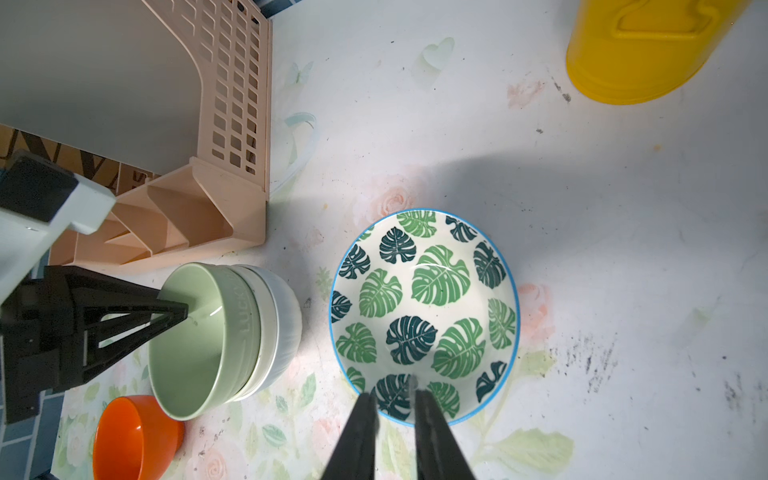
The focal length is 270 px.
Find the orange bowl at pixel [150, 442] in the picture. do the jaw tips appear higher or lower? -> higher
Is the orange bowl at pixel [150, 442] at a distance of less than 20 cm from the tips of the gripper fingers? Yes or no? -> no
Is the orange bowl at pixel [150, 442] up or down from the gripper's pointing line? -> down
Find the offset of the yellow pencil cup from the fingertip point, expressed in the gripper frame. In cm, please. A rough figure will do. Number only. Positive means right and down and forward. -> 16, -12, 14
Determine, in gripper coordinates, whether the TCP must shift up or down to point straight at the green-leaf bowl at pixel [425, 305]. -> down
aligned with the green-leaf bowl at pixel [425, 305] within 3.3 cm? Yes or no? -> no
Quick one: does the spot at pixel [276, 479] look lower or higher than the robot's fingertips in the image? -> lower
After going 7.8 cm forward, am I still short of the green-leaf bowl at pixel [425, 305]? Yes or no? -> yes
